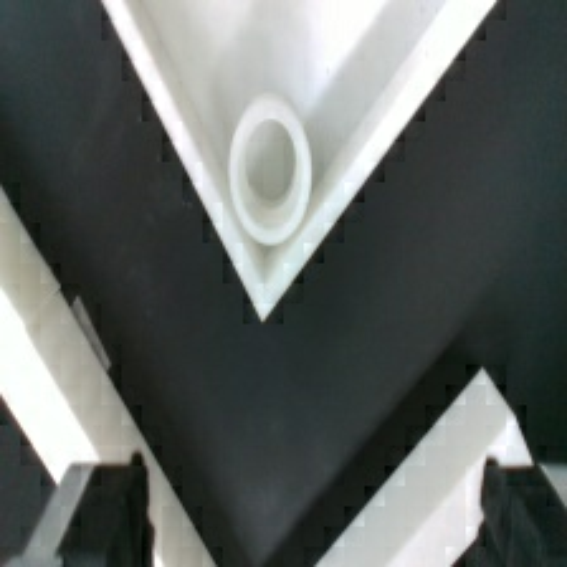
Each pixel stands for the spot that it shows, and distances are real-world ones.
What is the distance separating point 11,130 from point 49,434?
0.079 m

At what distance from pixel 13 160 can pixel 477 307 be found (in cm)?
22.4

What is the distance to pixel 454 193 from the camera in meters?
0.191

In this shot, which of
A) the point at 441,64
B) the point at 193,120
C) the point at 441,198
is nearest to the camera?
the point at 441,64

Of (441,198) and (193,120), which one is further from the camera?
(441,198)

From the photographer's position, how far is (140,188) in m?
0.186

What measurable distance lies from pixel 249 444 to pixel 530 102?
165mm

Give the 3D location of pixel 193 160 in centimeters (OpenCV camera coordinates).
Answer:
(-3.6, -2.5, 15.2)

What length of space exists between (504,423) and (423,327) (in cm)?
4.3

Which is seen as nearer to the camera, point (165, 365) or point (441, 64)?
point (441, 64)

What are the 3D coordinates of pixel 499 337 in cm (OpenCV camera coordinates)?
(10.8, 1.7, 20.5)

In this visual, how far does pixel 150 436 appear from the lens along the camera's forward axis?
0.681 ft

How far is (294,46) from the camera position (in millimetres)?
177

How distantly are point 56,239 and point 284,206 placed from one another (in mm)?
108

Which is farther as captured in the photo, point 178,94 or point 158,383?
point 158,383

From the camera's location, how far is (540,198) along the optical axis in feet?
0.635

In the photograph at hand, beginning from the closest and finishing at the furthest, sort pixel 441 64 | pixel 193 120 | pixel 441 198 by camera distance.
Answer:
pixel 441 64 < pixel 193 120 < pixel 441 198

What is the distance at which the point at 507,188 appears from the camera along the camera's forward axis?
0.630ft

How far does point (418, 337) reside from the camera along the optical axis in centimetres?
20.3

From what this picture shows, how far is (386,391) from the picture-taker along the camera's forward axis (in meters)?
0.207

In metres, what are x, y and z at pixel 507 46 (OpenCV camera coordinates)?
(0.099, -0.059, 0.181)

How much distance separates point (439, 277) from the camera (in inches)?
7.80
